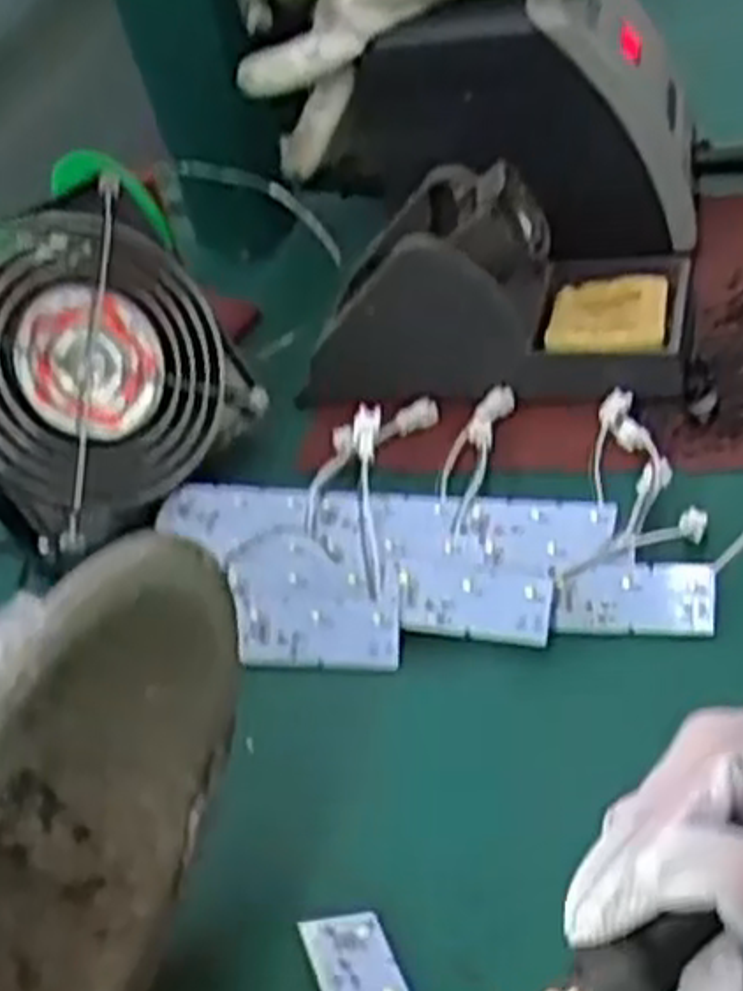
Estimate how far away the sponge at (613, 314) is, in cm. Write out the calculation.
Opposite edges: (549, 314), (667, 314)
Actual span ≈ 5.5 cm
Span in pixels = 667 − 549 = 118 px
Focal length ≈ 1240 px
Depth = focal length × actual span / span in pixels = 1240 × 5.5 / 118 = 57.8 cm
